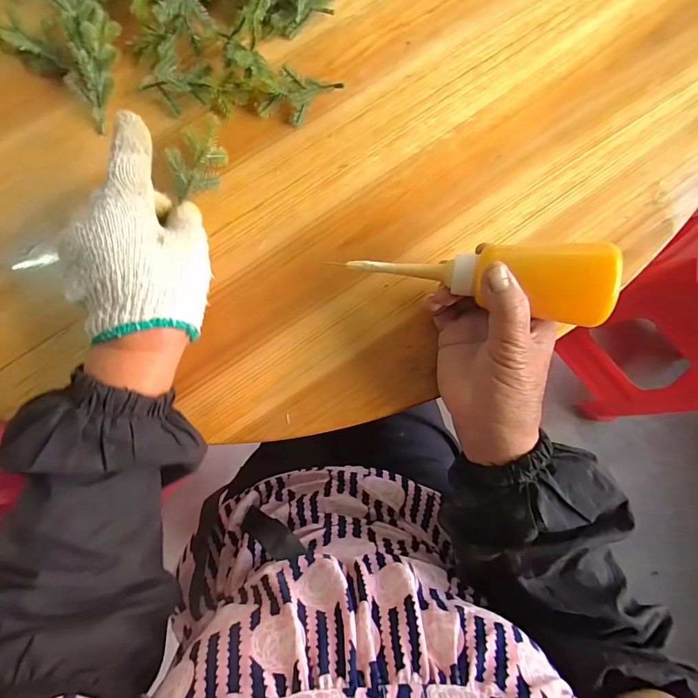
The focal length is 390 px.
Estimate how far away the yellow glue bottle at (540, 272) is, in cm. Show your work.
Opposite edges: (347, 267), (622, 267)
Actual size ≈ 19.2 cm
Size in pixels = 622 - 347 = 275 px
Depth = focal length × actual size / size in pixels = 390 × 19.2 / 275 = 27.2 cm
